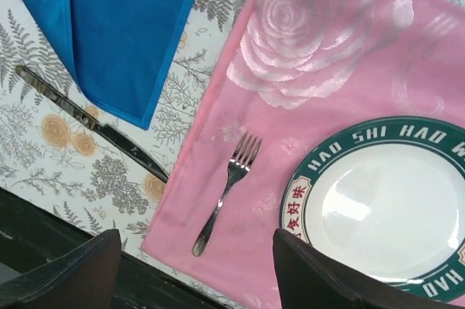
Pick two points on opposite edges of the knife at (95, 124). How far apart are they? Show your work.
True size: about 21.6 cm
Opposite edges: (15, 68), (167, 175)
Size in the image = sqrt((167 - 15)^2 + (175 - 68)^2) = 186 px
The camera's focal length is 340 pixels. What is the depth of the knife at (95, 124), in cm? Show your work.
Distance from the camera = focal length * true size / size in the image = 340 * 21.6 / 186 = 39.5 cm
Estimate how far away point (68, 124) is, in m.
0.403
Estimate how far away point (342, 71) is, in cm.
30.1
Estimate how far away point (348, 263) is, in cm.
35.6
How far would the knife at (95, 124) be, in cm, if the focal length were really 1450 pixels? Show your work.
Distance from the camera = focal length * true size / size in the image = 1450 * 21.6 / 186 = 168.4 cm
